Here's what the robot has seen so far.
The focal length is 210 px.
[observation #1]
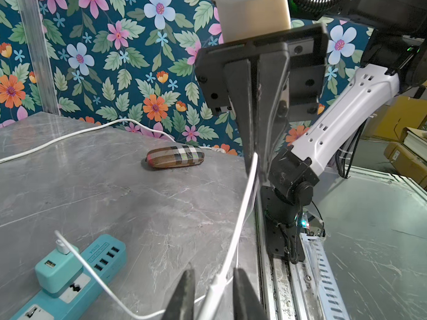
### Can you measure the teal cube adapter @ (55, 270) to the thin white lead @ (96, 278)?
5.6cm

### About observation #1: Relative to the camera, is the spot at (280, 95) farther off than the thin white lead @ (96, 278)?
No

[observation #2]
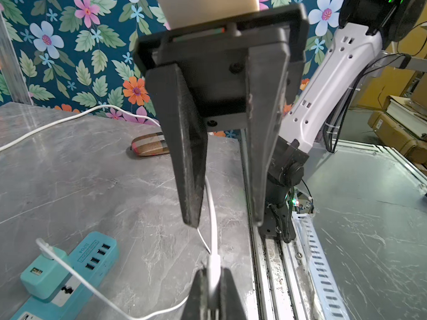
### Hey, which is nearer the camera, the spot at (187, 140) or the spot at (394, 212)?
The spot at (187, 140)

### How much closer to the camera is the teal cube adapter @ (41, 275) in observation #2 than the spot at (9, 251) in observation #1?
8.9cm

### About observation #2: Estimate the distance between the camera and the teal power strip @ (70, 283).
27.3cm

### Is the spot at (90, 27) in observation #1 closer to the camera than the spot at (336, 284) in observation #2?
No

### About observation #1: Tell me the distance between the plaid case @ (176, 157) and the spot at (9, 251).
35.1cm

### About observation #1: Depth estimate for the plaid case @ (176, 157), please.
56.9cm

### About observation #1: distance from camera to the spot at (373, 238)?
49.0cm

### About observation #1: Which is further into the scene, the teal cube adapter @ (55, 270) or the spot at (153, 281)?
The spot at (153, 281)

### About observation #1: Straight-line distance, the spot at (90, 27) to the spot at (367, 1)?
69.8cm

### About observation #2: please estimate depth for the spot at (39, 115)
63.5cm

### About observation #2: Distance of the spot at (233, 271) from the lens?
34.8cm

